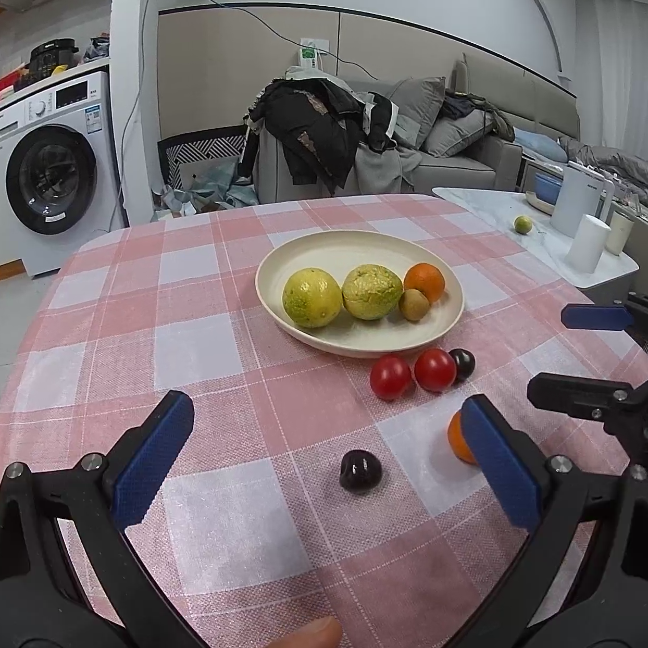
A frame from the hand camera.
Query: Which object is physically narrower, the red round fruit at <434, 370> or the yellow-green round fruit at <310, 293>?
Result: the red round fruit
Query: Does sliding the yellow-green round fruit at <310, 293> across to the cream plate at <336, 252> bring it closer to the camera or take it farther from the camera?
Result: farther
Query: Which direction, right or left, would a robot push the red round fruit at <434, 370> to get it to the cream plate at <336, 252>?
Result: left
